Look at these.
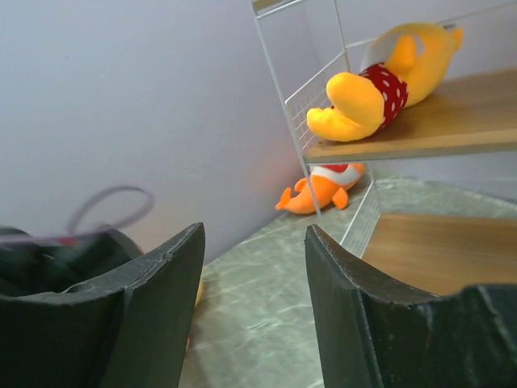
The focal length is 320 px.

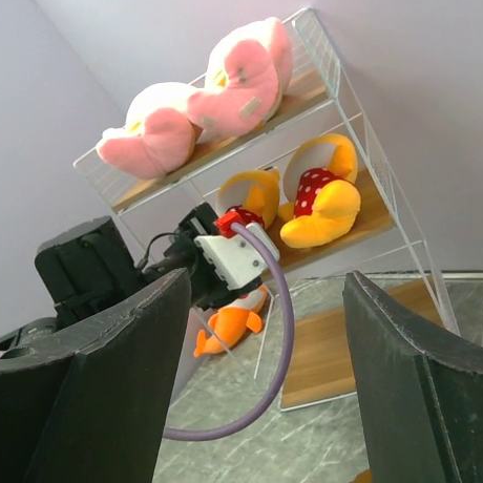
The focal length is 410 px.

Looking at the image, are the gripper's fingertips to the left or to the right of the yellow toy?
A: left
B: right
A
